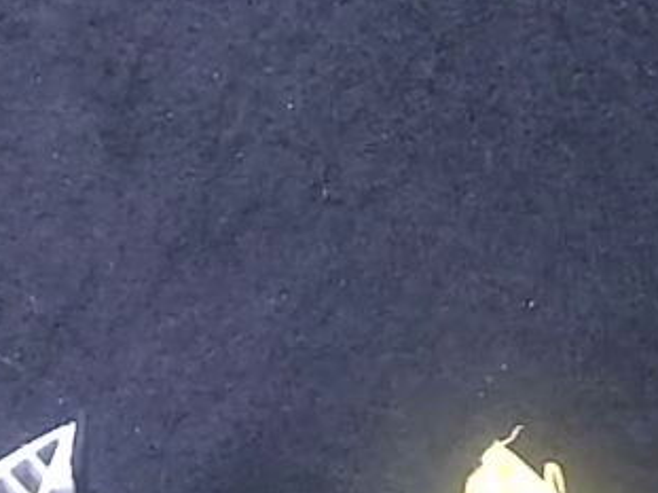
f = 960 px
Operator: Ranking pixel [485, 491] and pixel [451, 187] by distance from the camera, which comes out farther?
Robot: pixel [451, 187]
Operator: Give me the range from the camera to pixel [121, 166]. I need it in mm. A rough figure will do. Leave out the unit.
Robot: 175
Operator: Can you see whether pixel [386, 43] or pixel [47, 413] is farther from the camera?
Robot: pixel [386, 43]
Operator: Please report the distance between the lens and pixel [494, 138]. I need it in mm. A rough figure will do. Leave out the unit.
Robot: 188
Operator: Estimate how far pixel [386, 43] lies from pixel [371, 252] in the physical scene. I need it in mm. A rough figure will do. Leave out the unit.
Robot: 42
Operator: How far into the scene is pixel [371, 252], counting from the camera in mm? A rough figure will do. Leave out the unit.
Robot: 177
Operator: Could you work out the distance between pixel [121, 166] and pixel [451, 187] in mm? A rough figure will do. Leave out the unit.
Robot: 61
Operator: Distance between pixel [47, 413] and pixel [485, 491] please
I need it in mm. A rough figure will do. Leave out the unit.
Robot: 76
